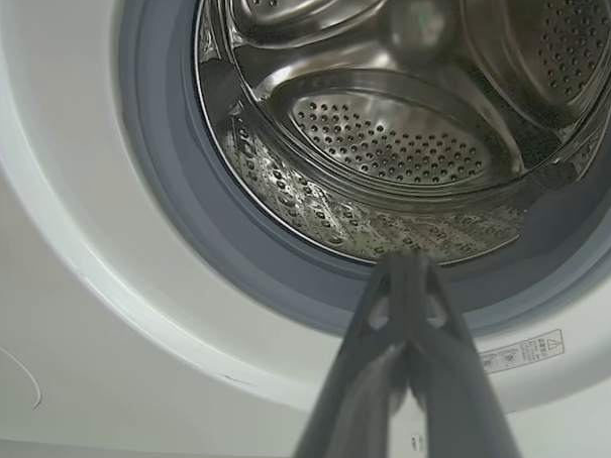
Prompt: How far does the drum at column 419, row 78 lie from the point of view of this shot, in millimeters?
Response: 657 mm

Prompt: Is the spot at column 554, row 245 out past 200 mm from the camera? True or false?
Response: True

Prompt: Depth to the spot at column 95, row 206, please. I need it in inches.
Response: 15.5 in

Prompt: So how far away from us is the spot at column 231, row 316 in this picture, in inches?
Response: 16.7 in

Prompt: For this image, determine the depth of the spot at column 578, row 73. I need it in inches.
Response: 23.0 in

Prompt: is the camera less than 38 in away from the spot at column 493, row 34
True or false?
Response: True

